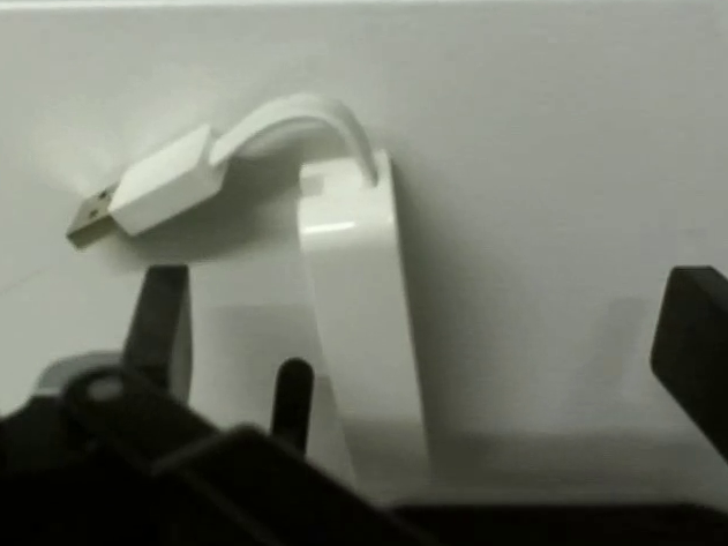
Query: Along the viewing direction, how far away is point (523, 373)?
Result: 20.1 centimetres.
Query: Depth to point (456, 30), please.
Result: 15.2 centimetres.
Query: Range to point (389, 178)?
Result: 15.8 centimetres.
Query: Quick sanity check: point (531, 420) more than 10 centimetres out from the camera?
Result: Yes.
